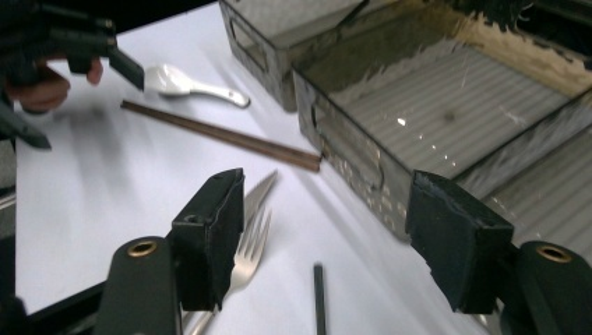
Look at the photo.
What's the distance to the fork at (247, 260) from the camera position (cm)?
22.1 cm
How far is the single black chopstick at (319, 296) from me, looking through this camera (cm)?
20.2 cm
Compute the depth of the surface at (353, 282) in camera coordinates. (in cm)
20.8 cm
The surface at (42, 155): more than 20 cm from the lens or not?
yes
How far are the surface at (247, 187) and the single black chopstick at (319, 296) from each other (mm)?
110 mm
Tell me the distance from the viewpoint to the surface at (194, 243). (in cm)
6.7 cm
